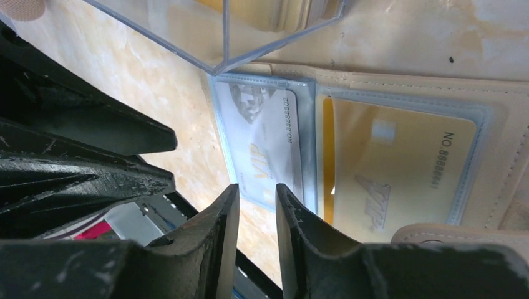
Suppose the picture is mirrored left-to-right. Is the yellow credit card at (401, 147) then to the right or left of the white VIP card at (257, 111)? left
If I exchange the positions of the white VIP card at (257, 111) and the yellow credit card at (401, 147), which way does the white VIP card at (257, 111) travel in this photo, left or right? right
